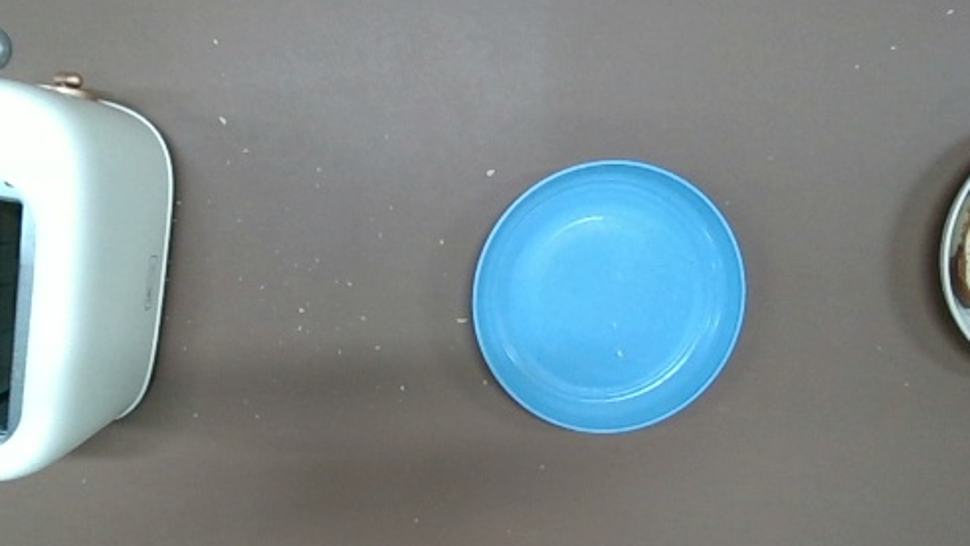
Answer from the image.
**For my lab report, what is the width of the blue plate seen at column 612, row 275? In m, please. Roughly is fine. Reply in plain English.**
Side to side, the width of the blue plate seen at column 612, row 275 is about 0.20 m.

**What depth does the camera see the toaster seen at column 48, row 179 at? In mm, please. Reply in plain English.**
The distance from the camera to the toaster seen at column 48, row 179 is 398 mm.

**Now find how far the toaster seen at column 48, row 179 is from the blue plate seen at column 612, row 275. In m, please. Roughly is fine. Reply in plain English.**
The Euclidean distance from the blue plate seen at column 612, row 275 to the toaster seen at column 48, row 179 measures 0.38 m.

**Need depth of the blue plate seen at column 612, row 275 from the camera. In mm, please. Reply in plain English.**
The blue plate seen at column 612, row 275 lies at roughly 567 mm from the camera.

